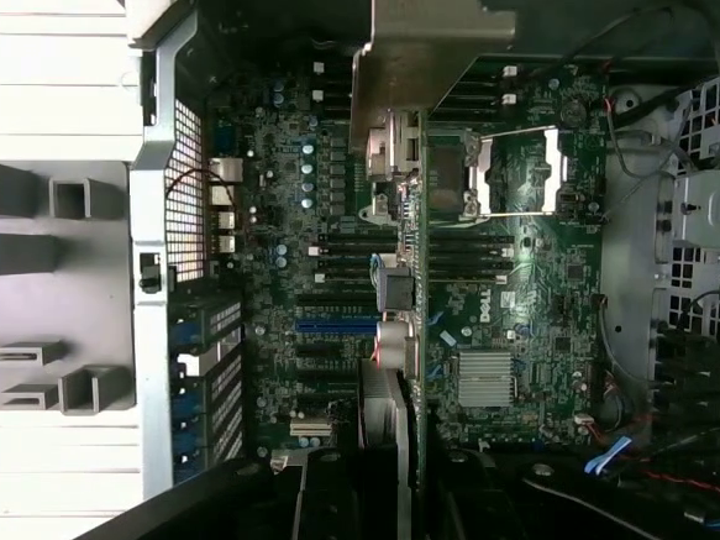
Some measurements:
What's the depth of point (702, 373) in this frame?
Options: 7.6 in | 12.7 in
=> 12.7 in
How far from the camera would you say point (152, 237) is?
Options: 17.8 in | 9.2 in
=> 9.2 in
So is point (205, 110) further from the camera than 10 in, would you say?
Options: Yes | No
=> Yes
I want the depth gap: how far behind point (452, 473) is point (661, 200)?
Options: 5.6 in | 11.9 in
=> 11.9 in
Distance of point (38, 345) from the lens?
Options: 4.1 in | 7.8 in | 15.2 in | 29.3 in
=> 15.2 in
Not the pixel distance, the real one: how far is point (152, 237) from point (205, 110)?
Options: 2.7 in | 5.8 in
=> 5.8 in
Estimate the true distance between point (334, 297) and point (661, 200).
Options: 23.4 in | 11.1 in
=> 11.1 in
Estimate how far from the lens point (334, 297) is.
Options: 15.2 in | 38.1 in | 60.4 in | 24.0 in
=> 15.2 in
